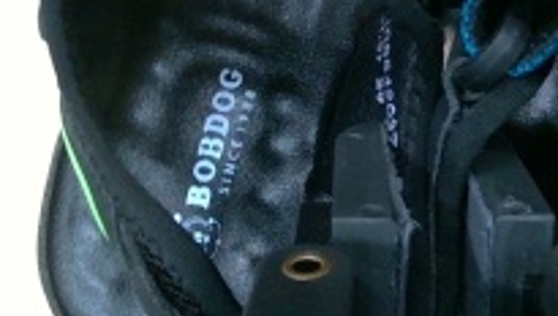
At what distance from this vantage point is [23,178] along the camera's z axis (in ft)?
0.573

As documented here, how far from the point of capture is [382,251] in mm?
74

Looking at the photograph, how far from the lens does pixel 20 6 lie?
175 mm

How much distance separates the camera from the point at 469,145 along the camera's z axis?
0.280 ft

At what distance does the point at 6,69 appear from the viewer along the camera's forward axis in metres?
0.176

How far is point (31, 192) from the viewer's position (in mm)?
174

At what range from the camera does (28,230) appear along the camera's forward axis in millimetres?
174

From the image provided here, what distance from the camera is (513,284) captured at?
73 millimetres

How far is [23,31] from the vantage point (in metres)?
0.175
